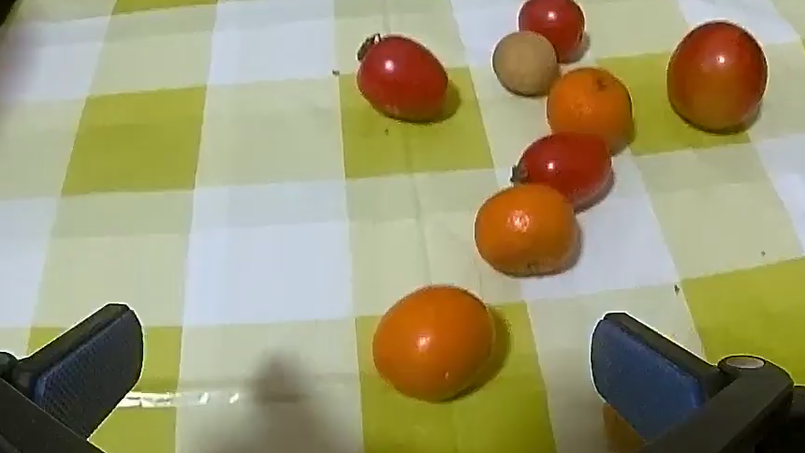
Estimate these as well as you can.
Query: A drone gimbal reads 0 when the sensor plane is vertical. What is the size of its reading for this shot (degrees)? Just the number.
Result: 55
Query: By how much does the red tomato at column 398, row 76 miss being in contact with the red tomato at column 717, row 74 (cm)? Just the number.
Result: 9.0
